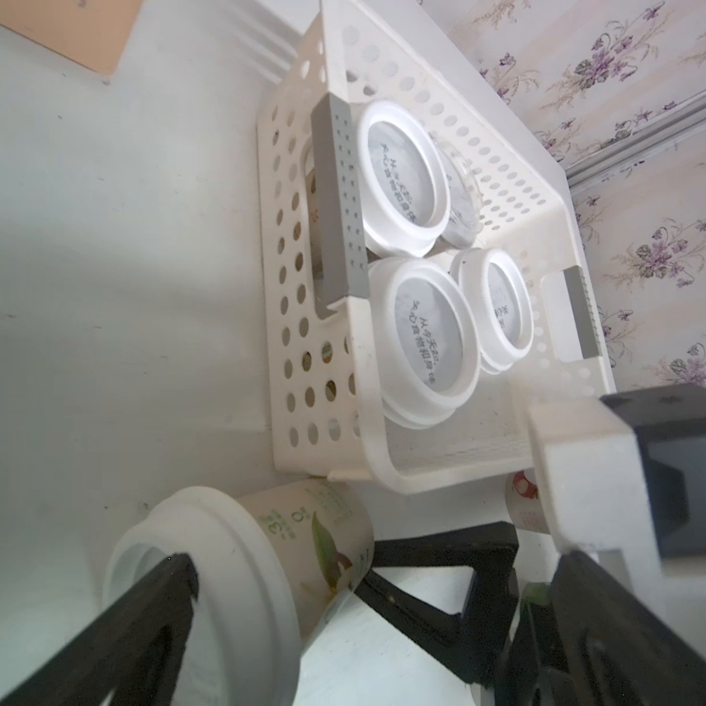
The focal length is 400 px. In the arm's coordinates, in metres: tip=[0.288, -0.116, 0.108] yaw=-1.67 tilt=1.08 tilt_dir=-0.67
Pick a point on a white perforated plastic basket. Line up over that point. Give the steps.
White perforated plastic basket: pixel (335, 437)
Where the gripper would land: (292, 559)
Gap right in the image ≈ 0.024 m
Gap up in the image ≈ 0.038 m
Image right, in the arm's axes = (cos(yaw), sin(yaw)) = (cos(-1.67), sin(-1.67)) = (-0.099, -0.995)
Image up, in the arm's axes = (-sin(yaw), cos(yaw)) = (0.995, -0.099)
Move = gap right × image right + gap up × image up = 0.024 × (-0.099, -0.995) + 0.038 × (0.995, -0.099) = (0.035, -0.028) m
Target = tip + move = (0.288, -0.116) + (0.035, -0.028) = (0.323, -0.144) m
Length of the move = √(0.035² + (-0.028)²) = 0.045 m
Lined up before the move (within 0.02 m)? 0.045 ≥ 0.02, so no
